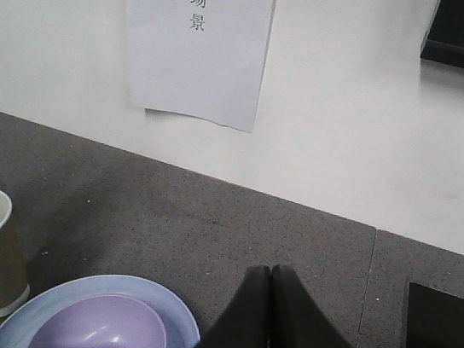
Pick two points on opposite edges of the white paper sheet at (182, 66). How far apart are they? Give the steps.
True size: about 21.6 cm
Endpoints: (128, 66), (263, 66)
Size in pixels = 263 - 128 = 135 px
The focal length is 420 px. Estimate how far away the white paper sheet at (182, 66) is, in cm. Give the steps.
Distance from the camera = focal length * true size / size in pixels = 420 * 21.6 / 135 = 67.2 cm
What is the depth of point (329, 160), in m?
0.686
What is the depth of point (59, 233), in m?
0.623
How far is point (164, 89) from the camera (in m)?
0.688
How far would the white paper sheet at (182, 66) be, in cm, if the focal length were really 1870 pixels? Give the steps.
Distance from the camera = focal length * true size / size in pixels = 1870 * 21.6 / 135 = 299.2 cm
